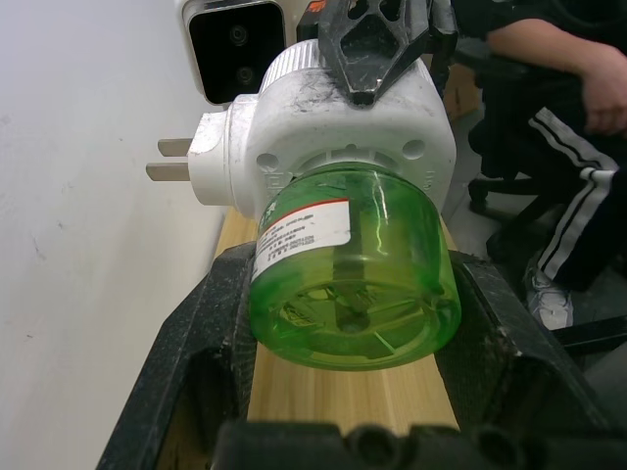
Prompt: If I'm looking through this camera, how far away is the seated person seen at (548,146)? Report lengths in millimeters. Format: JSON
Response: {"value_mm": 829}

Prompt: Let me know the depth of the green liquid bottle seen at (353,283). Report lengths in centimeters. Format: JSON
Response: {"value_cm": 6.5}

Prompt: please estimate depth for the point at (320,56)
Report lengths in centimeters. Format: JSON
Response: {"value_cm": 9.3}

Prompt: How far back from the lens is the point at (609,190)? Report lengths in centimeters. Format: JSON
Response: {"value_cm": 78.0}

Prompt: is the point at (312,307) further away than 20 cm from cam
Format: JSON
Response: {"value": false}

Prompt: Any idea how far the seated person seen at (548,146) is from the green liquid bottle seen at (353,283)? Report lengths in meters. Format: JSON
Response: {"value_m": 0.933}

